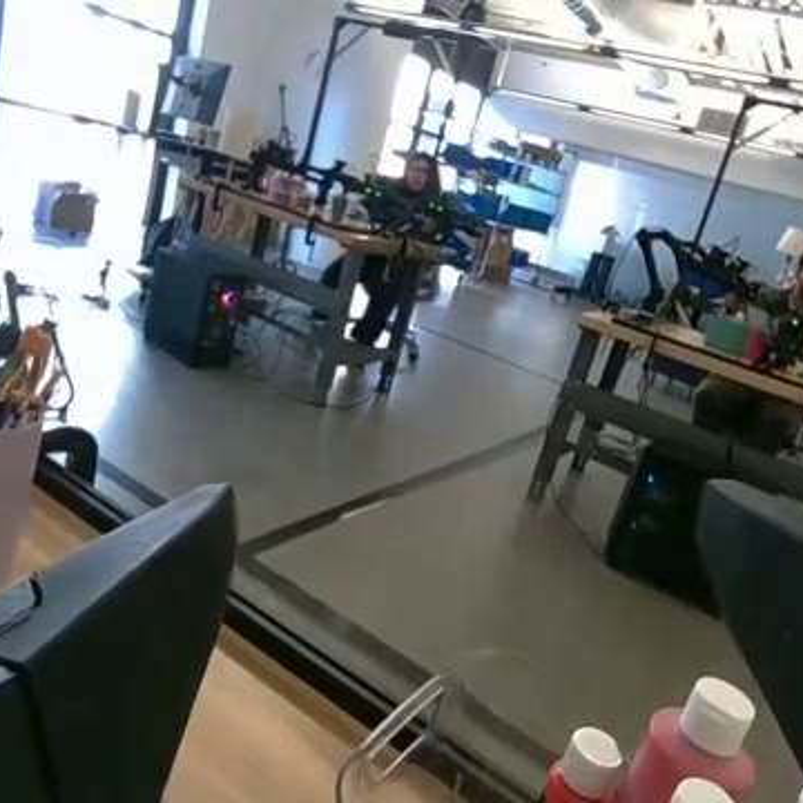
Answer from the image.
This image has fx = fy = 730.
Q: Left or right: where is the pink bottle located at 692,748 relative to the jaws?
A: right
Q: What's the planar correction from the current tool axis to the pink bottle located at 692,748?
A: right by 11.2 cm, down by 20.5 cm
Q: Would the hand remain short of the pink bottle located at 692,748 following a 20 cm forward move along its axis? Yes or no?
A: no
